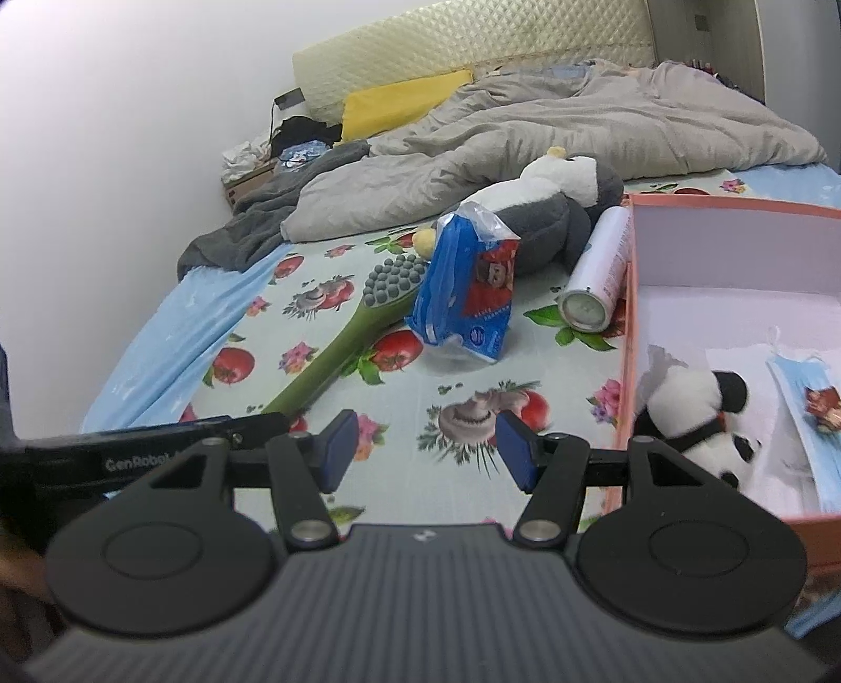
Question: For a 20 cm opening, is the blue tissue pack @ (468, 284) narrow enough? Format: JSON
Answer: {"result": true}

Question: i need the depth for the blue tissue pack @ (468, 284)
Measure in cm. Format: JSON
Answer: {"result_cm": 38.6}

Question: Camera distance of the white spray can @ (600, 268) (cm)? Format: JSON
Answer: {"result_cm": 38.4}

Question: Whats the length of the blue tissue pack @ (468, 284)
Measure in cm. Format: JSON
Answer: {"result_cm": 13.7}

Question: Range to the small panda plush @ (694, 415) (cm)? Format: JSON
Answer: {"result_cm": 21.4}

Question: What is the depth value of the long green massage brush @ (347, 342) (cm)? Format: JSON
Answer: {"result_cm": 46.6}

